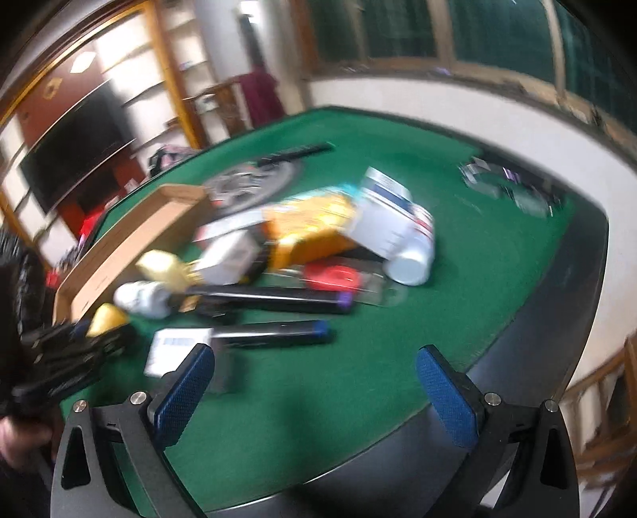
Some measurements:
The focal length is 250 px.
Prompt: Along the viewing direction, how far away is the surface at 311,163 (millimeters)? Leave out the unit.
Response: 347

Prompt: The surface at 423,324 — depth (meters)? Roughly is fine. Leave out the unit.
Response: 0.15

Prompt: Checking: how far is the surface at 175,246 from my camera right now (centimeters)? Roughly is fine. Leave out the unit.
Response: 26

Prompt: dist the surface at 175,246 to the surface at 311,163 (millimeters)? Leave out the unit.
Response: 229

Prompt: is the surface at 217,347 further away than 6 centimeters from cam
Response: Yes

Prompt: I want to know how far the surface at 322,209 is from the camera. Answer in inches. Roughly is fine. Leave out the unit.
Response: 8

